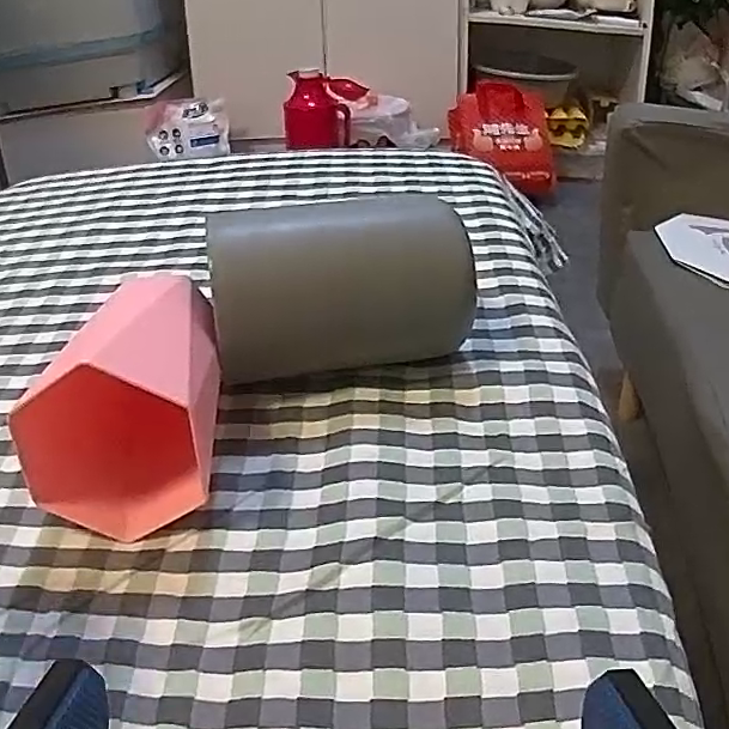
**Question:** If you're looking at the pink hexagonal cup at (128,420) in the image and want to look at the grey cylindrical cup at (344,289) next, which way do you shift your gaze, left or right?
**Answer:** Right.

**Question:** Pushed sideways the short way to the frame's border, which border does the pink hexagonal cup at (128,420) hit, left or right?
**Answer:** Left.

